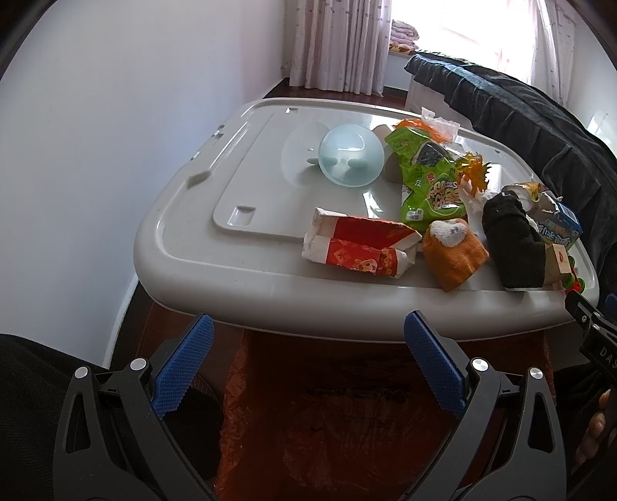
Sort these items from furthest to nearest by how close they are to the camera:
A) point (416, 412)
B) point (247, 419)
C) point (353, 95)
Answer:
point (353, 95) > point (416, 412) > point (247, 419)

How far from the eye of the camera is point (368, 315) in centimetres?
14.3

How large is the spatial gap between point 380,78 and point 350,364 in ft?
6.772

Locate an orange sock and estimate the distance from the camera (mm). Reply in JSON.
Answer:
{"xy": [455, 251], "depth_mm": 142}

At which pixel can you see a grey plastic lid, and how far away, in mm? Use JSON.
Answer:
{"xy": [231, 254], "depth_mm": 171}

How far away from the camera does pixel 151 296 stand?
0.153m

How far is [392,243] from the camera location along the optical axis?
0.158 metres

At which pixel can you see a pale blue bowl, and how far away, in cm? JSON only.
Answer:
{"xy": [351, 156], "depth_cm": 19.8}

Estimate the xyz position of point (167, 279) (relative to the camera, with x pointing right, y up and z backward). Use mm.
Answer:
(-104, -20, -149)

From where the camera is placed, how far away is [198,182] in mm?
228

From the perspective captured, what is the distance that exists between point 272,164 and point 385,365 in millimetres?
275

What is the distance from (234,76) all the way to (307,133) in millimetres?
802

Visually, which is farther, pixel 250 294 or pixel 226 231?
pixel 226 231

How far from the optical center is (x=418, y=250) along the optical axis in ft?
0.575

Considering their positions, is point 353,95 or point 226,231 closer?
point 226,231

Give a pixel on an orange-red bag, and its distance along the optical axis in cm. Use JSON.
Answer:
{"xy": [347, 424], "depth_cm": 33.3}

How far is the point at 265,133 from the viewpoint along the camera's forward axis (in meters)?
0.303

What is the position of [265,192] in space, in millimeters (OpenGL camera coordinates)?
(-44, 57, -218)

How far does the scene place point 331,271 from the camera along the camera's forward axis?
16.5 centimetres

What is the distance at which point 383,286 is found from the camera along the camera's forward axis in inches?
6.02

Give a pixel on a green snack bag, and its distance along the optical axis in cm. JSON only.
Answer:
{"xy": [428, 185], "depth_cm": 18.8}

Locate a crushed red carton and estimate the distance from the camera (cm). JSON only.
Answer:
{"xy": [359, 247], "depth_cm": 15.3}

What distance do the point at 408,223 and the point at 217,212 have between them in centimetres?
16.2
